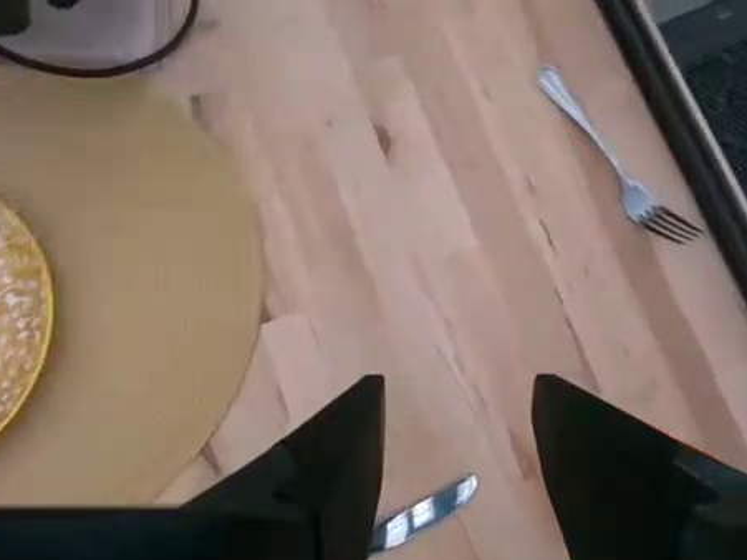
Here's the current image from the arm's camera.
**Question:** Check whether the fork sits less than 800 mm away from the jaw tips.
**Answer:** Yep

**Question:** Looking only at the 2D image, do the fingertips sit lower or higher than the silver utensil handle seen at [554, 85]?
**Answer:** Lower

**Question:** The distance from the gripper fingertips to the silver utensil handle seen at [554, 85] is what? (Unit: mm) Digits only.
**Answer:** 411

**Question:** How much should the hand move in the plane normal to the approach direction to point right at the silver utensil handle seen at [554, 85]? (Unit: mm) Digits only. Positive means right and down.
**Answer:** 111, -69

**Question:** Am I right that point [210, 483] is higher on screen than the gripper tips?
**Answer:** Nope

